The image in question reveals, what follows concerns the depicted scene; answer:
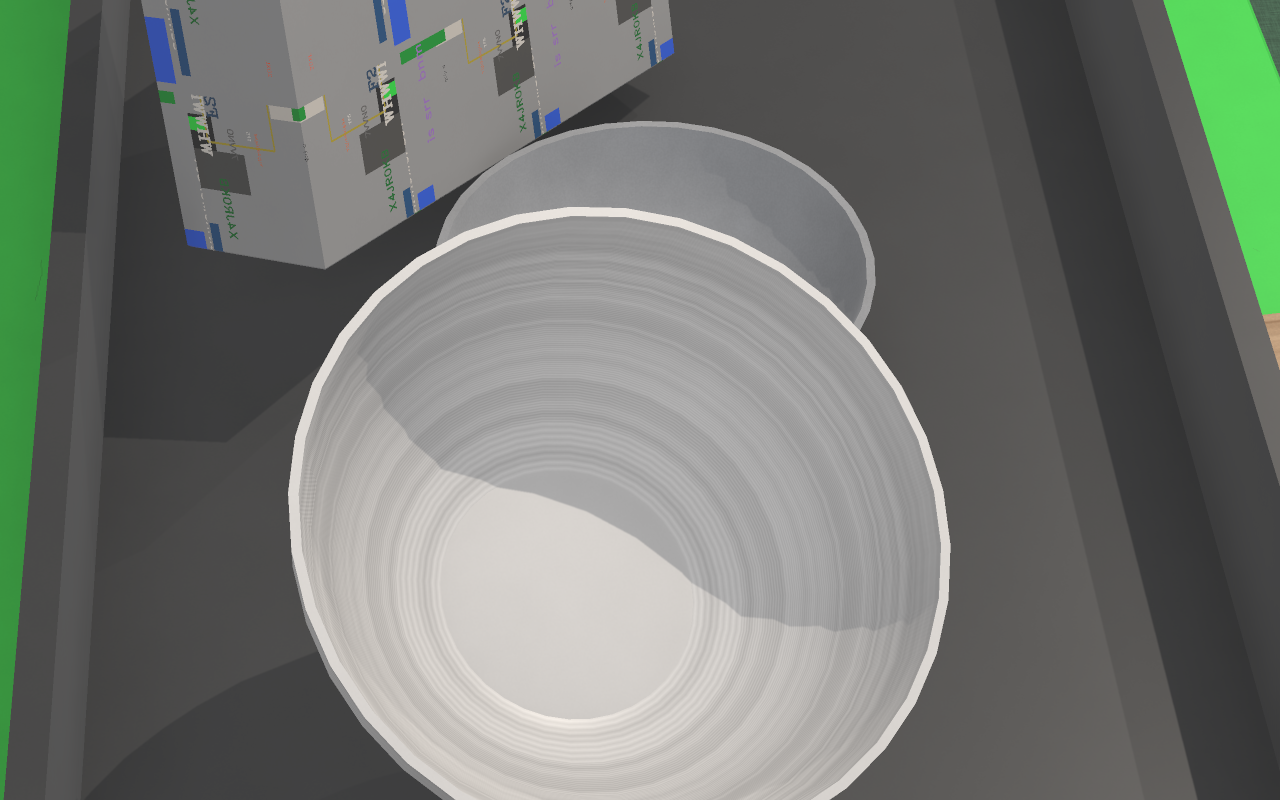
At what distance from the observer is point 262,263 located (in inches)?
44.75

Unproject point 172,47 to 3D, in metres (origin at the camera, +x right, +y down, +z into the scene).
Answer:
(-0.157, -0.118, 1.039)

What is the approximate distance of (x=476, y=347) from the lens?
3.144 ft

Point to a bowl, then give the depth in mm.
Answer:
(616, 519), 978 mm

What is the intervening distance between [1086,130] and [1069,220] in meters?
0.05

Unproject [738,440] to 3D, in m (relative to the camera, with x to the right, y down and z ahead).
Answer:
(0.031, 0.013, 0.979)

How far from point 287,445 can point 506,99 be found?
15.0 centimetres

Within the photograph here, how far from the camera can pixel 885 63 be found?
122.8 centimetres

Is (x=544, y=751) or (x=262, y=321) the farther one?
(x=262, y=321)

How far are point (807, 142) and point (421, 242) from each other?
0.16 meters

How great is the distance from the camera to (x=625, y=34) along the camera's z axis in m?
1.17

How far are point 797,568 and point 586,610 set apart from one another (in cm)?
6.7

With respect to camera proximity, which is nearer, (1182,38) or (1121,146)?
(1121,146)

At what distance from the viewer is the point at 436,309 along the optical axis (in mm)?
938

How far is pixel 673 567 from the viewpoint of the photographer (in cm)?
97.8

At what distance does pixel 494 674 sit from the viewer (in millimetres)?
949

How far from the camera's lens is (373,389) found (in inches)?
36.73

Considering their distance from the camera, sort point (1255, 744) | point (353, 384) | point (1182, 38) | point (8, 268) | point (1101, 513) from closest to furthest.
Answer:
point (353, 384)
point (1255, 744)
point (1101, 513)
point (8, 268)
point (1182, 38)
